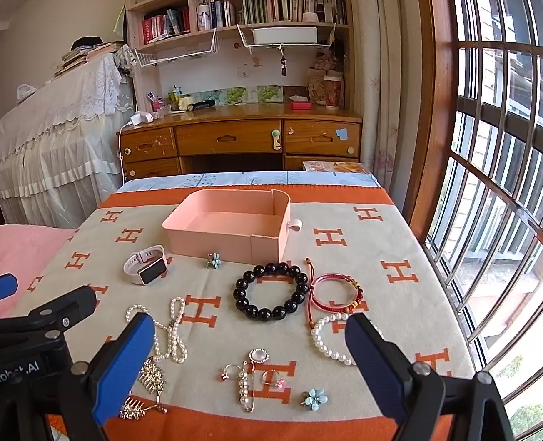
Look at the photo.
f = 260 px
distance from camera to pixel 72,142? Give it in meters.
1.029 meters
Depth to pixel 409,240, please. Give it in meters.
0.377 meters
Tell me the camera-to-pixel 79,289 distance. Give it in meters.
0.118 meters
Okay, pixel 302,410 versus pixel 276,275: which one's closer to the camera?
pixel 302,410
